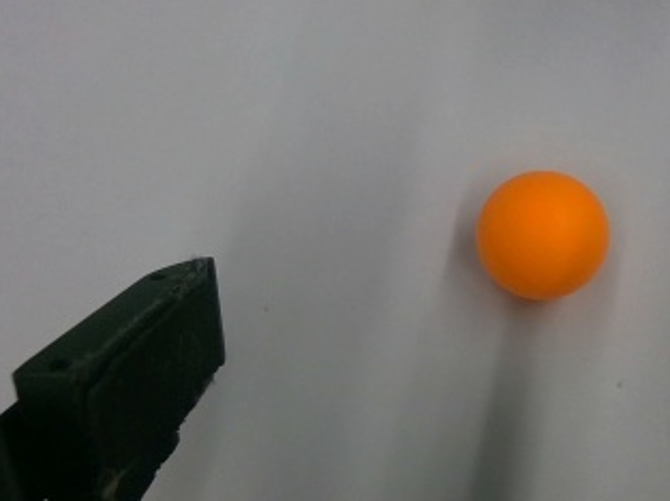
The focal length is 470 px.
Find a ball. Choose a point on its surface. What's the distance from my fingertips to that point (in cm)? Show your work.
Where the fingertips would meet: pixel (446, 275), depth: about 11.4 cm
Ball: pixel (542, 236), depth: about 13.1 cm
Ahead = object depth - fingertip depth = 13.1 - 11.4 = 1.7 cm
Right of the fingertips: about 2.9 cm
Down from the fingertips: about -1.0 cm
Distance = sqrt(ahead^2 + right^2 + down^2) = sqrt(1.7^2 + 2.9^2 + (-1.0)^2) = 3.5 cm
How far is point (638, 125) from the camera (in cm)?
17.3
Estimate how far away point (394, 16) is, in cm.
20.5
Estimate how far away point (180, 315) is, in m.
0.072
